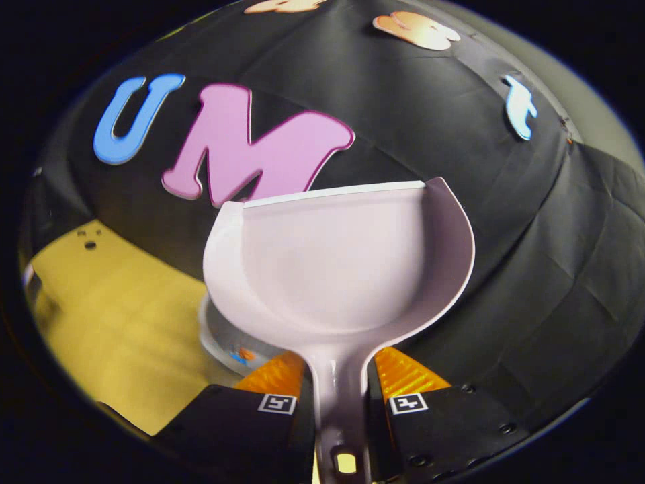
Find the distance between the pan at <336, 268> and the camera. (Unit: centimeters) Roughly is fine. 16 cm, roughly.
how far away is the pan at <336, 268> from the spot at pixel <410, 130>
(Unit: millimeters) Estimated: 325 mm.
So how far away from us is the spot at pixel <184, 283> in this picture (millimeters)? Close to 356 mm.
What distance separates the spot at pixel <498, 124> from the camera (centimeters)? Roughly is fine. 28 cm, roughly.
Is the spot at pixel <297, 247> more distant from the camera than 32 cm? Nope.
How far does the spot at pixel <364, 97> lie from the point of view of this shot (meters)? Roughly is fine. Estimated at 0.28 m.
